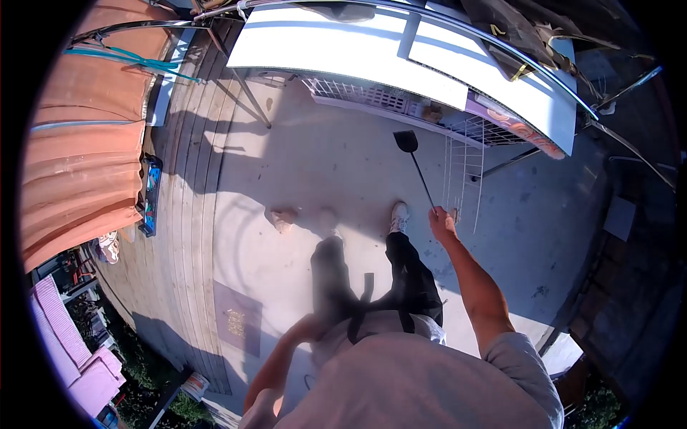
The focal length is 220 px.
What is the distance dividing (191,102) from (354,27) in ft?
4.30

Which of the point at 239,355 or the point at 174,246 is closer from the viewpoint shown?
the point at 174,246

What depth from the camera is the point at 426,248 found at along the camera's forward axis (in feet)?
4.31

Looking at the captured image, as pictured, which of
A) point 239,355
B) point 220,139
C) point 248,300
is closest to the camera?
point 220,139

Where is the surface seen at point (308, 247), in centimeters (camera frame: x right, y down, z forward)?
(-33.3, 22.2, 139.3)

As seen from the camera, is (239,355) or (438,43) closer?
(438,43)

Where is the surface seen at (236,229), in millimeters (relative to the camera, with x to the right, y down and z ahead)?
(-861, 111, 1364)

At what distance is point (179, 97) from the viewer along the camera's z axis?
100.1 cm

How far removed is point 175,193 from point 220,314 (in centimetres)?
118.0

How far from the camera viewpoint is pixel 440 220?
589 mm

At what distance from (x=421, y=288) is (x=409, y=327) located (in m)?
0.19

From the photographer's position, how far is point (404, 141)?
31.99 inches

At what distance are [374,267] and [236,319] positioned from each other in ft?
4.49

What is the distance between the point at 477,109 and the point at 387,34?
1.099ft

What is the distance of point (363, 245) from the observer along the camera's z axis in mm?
1351

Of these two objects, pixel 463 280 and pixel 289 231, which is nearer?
pixel 463 280

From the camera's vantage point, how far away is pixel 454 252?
0.50 meters

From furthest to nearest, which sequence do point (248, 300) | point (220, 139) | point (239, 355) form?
1. point (239, 355)
2. point (248, 300)
3. point (220, 139)

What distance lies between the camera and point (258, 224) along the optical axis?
1.34m

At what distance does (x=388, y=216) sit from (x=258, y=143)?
0.93 m

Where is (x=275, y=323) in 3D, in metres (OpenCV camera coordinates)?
(-0.711, 0.936, 1.601)

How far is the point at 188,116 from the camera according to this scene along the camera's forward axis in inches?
41.16

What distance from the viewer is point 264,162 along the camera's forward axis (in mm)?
1262
